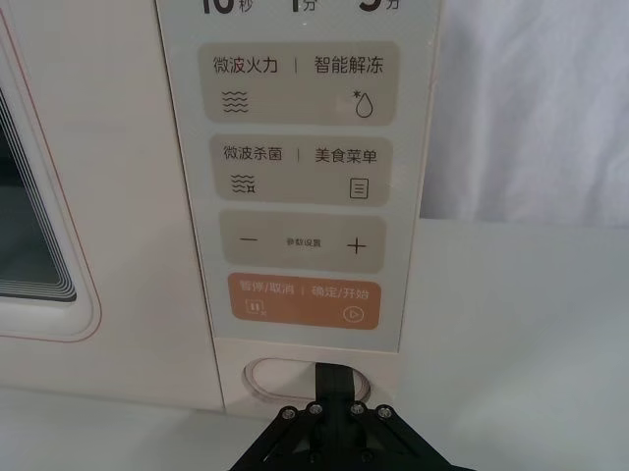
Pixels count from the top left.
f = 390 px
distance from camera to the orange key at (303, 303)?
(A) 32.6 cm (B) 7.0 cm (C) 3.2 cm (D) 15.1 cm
(D)
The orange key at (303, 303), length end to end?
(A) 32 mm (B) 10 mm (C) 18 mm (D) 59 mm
(D)
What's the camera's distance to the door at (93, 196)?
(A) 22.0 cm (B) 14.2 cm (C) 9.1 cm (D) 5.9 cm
(B)
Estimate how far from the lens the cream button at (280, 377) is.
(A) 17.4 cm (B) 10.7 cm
(A)
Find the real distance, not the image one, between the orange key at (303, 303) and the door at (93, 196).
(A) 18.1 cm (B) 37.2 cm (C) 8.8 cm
(C)
